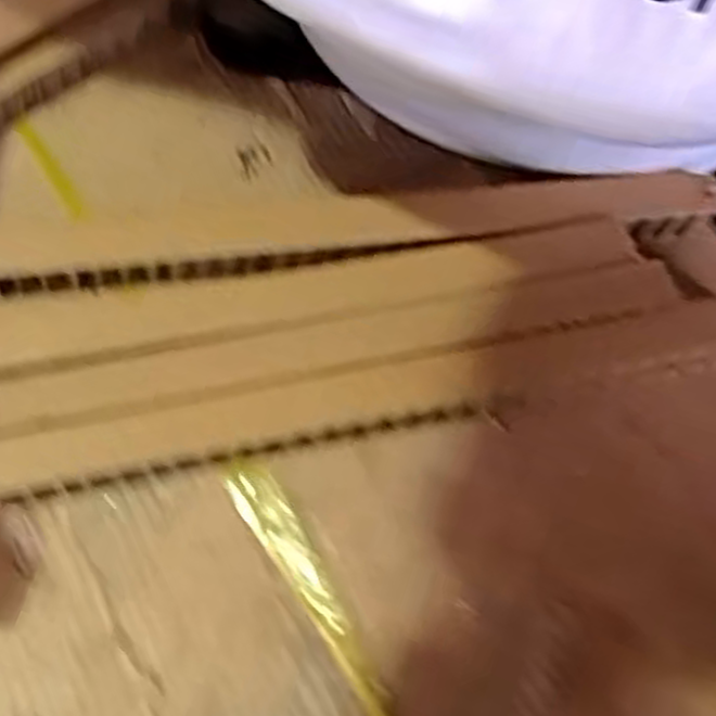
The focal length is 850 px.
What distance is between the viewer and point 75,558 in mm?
363

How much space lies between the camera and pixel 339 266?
43.6 cm

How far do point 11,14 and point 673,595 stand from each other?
1.393ft

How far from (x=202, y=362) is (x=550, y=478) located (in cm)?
16.8

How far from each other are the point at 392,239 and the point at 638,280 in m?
0.115

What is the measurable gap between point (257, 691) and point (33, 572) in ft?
0.356

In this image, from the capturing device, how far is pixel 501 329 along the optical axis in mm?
425

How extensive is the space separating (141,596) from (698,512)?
0.253 m

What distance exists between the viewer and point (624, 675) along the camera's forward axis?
1.288ft

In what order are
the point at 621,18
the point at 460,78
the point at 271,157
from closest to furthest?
the point at 621,18, the point at 460,78, the point at 271,157

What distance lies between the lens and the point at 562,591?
403 mm

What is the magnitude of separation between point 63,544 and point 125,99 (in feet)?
0.831

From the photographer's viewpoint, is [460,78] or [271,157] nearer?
[460,78]

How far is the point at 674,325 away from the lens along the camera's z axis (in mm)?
437

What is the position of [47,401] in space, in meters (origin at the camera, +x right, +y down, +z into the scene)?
(-0.140, 0.020, 0.363)

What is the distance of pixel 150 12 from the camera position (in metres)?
0.470

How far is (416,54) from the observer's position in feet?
0.984

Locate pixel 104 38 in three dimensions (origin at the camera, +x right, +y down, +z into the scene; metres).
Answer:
(-0.145, -0.182, 0.463)

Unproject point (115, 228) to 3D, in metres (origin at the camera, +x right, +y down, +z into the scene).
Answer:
(-0.124, -0.066, 0.416)

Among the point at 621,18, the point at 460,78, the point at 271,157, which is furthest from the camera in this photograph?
the point at 271,157

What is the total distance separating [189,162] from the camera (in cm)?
45.7

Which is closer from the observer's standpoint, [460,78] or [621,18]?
[621,18]
